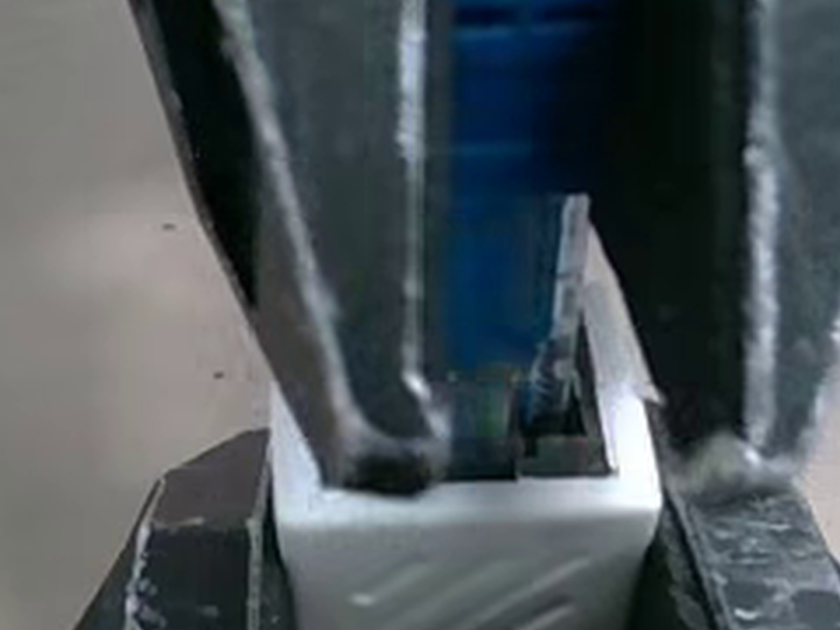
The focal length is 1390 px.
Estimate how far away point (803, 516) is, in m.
0.076
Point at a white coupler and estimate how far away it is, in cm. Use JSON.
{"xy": [456, 628], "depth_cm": 7.9}
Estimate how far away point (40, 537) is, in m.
0.104
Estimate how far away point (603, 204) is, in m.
0.065
